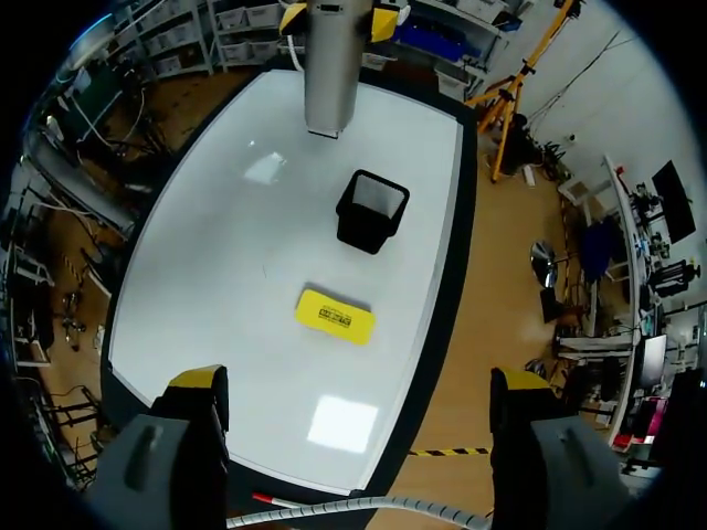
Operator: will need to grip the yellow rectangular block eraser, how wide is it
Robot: 46 mm.
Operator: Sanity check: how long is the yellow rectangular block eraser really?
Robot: 110 mm.
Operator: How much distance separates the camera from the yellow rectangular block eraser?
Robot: 318 mm.
